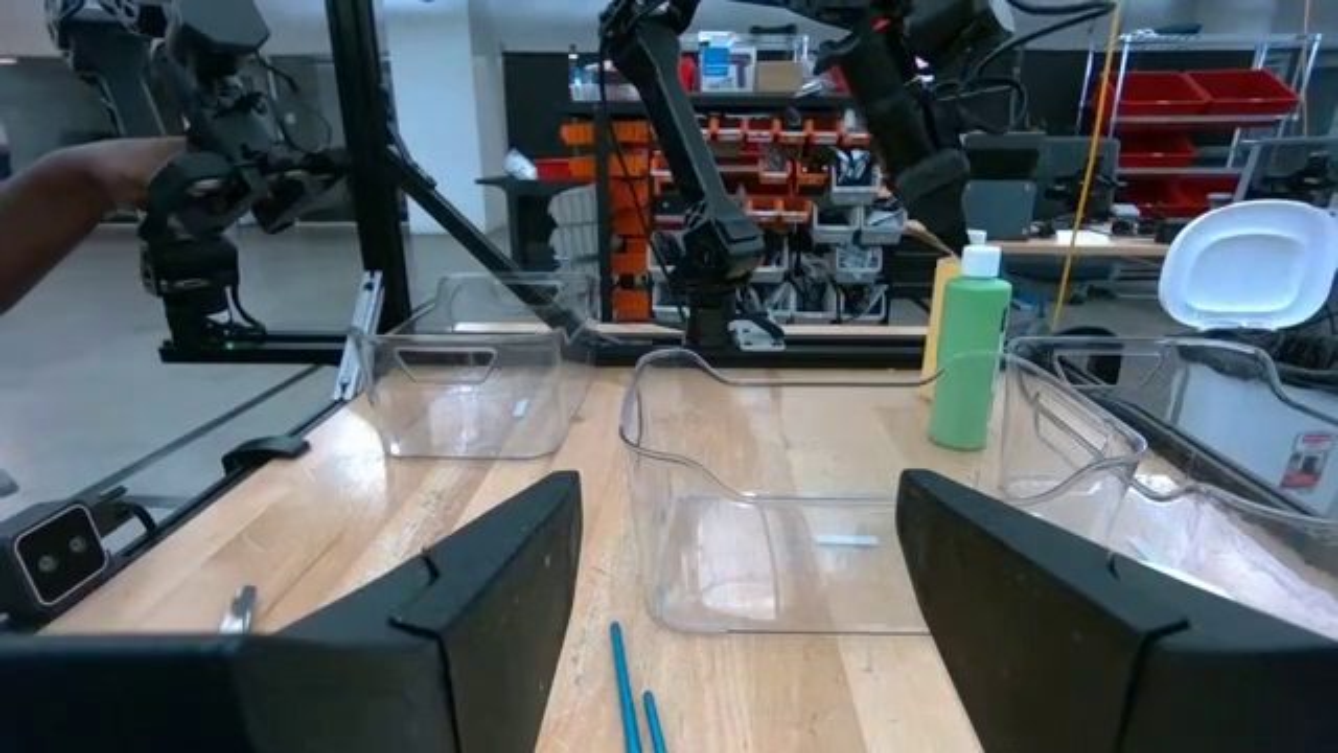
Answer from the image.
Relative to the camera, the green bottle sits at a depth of 20.4 inches.
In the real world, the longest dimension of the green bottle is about 6.5 inches.
